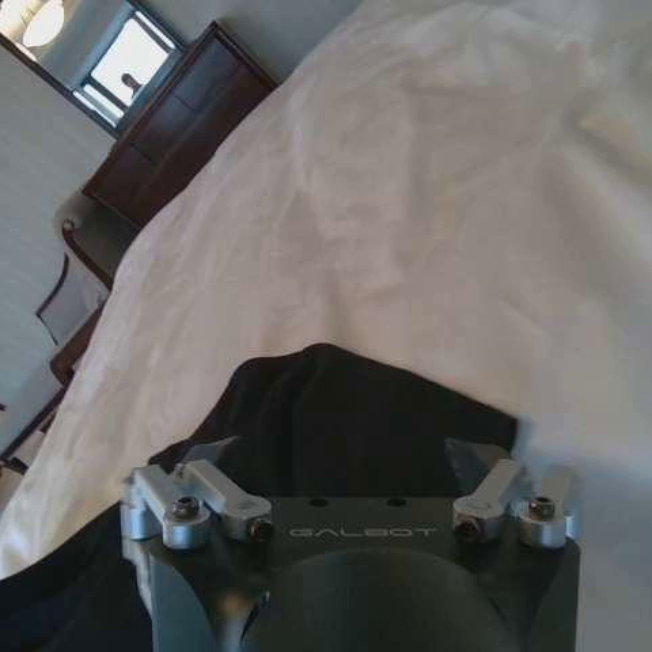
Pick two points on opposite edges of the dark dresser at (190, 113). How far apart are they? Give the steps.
True size ≈ 111.9 cm
Opposite edges: (107, 206), (245, 53)
Size in the image = √((245 - 107)² + (206 - 53)²) = 206 px
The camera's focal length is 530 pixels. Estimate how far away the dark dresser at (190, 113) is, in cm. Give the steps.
Distance = focal length × true size / size in the image = 530 × 111.9 / 206 = 287.9 cm
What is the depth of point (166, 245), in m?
1.043
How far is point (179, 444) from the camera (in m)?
0.441
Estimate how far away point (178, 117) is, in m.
2.756
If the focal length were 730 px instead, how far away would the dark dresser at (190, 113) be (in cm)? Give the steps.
Distance = focal length × true size / size in the image = 730 × 111.9 / 206 = 396.5 cm
